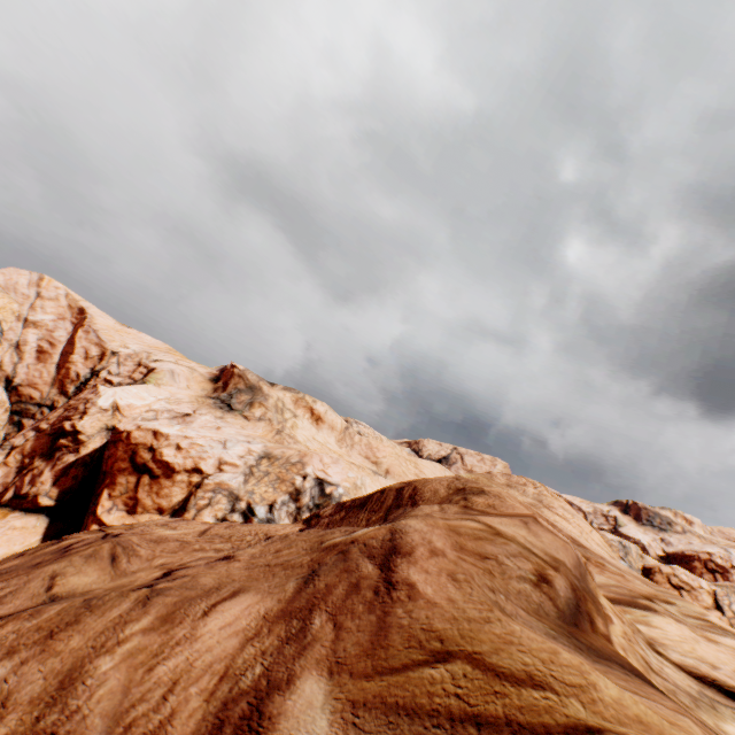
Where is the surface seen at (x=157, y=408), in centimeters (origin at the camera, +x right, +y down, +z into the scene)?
(-1762, 343, 3089)

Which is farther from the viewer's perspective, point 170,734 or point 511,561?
point 511,561

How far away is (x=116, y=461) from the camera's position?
23.3 metres

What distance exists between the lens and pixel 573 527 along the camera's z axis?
1339 cm

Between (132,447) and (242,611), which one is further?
(132,447)

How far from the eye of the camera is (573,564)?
7.37m

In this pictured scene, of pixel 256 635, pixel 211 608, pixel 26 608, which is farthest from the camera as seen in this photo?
pixel 26 608

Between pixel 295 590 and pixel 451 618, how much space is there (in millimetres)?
2586

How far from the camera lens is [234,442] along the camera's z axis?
86.4 ft

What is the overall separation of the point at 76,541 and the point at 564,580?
1084 cm

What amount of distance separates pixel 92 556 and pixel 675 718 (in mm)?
9270

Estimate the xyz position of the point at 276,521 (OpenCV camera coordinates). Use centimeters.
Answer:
(-565, 956, 2275)

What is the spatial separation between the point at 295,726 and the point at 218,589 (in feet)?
9.11

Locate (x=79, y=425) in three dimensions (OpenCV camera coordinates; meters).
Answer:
(-20.33, 4.10, 25.97)

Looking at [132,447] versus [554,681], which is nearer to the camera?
[554,681]

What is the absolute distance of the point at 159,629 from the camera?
4.72 metres

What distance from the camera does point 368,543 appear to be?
22.4ft

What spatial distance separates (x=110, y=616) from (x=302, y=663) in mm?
2584

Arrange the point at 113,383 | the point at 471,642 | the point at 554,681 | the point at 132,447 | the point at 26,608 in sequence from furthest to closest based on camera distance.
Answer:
the point at 113,383
the point at 132,447
the point at 26,608
the point at 471,642
the point at 554,681

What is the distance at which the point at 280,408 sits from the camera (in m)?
37.9

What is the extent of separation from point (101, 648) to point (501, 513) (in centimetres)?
811

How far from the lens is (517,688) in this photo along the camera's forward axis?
3646 mm

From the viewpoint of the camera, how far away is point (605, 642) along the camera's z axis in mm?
5648
